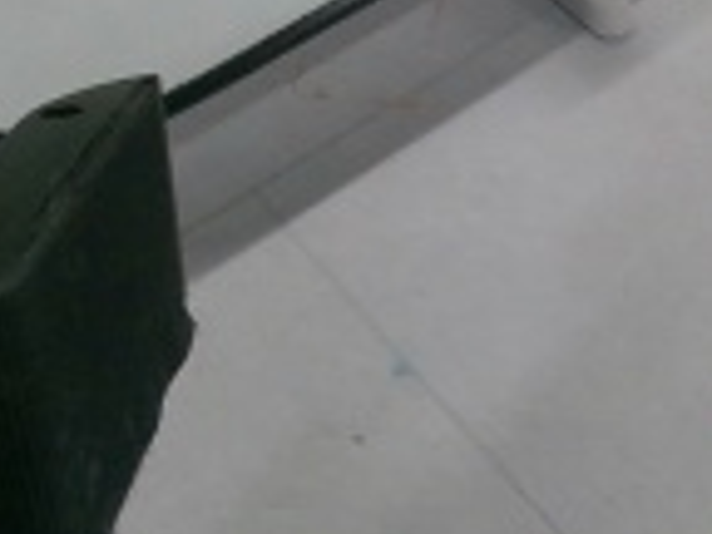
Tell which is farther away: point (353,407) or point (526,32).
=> point (526,32)
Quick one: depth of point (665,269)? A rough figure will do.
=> 0.17 metres
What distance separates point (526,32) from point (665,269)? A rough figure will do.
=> 0.06 metres
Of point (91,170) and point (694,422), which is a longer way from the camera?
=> point (694,422)
